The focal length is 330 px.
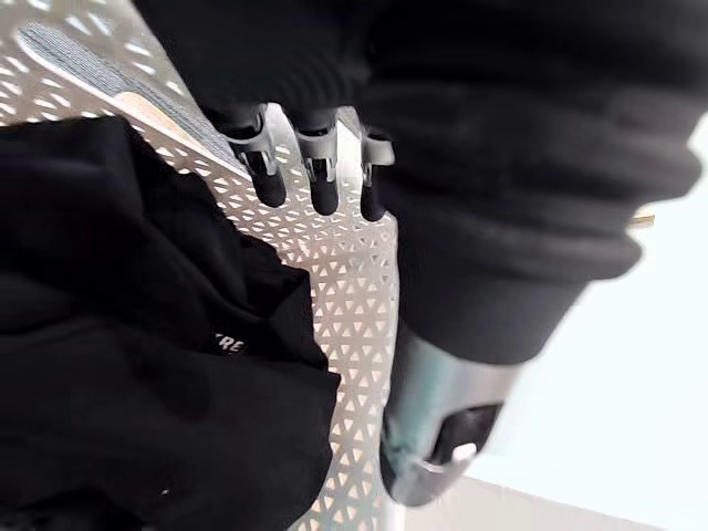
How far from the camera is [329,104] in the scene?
66 mm

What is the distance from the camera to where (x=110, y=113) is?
0.14 meters

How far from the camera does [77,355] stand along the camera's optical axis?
0.431ft

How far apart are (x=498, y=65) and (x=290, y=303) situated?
0.20m

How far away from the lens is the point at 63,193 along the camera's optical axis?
141 mm

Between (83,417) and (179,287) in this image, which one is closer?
(83,417)

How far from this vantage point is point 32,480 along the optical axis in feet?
0.41

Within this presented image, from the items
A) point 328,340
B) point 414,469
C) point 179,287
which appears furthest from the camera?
point 328,340

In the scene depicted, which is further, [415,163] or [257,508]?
[257,508]

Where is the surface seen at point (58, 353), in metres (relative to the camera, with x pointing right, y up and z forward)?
(-0.114, -0.029, 0.127)

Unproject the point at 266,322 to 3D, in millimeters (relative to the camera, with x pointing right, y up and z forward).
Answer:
(-57, -28, 204)

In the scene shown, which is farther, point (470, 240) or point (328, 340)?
point (328, 340)

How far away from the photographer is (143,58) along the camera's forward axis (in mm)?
116

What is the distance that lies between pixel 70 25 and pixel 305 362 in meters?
0.18

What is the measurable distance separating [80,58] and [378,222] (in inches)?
6.72

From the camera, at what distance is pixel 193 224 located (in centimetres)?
19.0

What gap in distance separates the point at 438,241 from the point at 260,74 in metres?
0.05

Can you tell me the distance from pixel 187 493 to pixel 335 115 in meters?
0.17

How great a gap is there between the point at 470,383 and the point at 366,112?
0.170 ft

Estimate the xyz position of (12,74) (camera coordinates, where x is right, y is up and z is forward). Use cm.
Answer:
(-13.2, 7.7, 12.4)

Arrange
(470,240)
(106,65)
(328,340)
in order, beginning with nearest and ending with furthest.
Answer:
(470,240), (106,65), (328,340)

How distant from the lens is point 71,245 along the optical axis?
0.477ft

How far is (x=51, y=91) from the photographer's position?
0.14m
